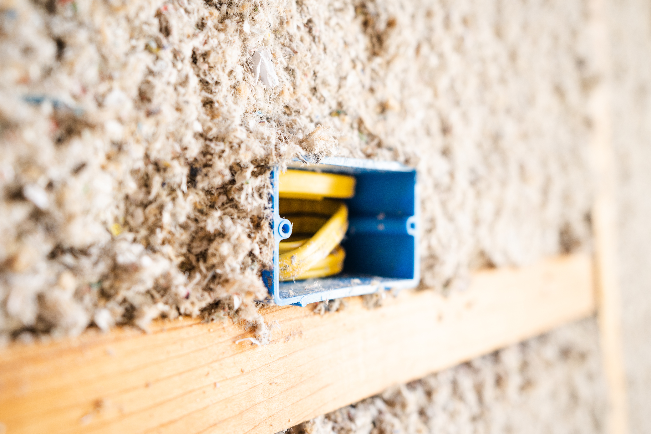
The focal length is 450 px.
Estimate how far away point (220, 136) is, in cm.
15.6
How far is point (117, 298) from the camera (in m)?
0.138
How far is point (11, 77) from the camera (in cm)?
11.8
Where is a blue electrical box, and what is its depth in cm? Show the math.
Location: (365, 233)
Edge pixels: (283, 305), (415, 170)
Apparent span = √((415 − 283)² + (305 − 170)²) = 189 px
Physical span ≈ 8.7 cm
Depth = focal length × physical span / apparent span = 450 × 8.7 / 189 = 20.7 cm
